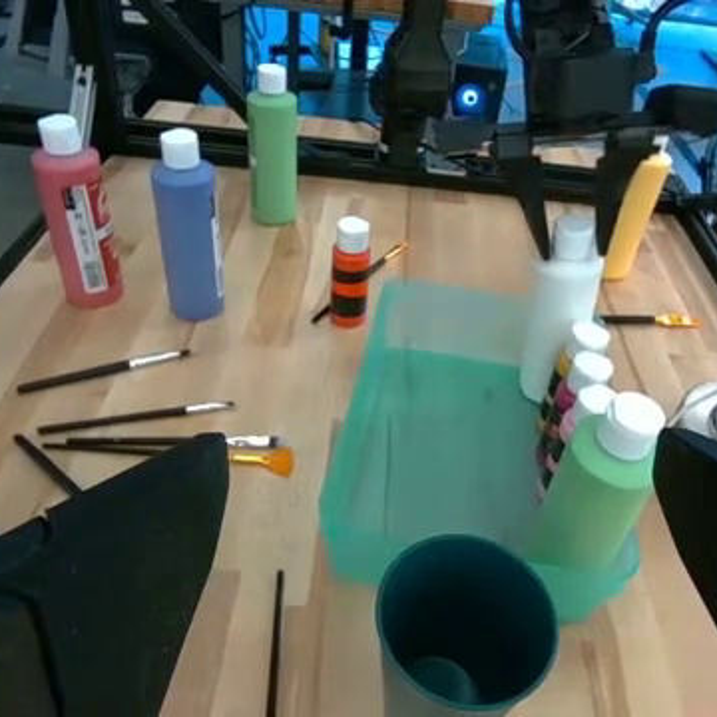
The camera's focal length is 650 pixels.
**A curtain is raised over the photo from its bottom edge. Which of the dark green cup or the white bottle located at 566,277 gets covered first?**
The dark green cup.

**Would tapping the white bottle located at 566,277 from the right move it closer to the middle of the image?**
Yes.

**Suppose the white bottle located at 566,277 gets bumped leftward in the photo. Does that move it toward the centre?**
Yes.

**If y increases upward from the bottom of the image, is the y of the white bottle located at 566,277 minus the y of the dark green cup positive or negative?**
Positive.

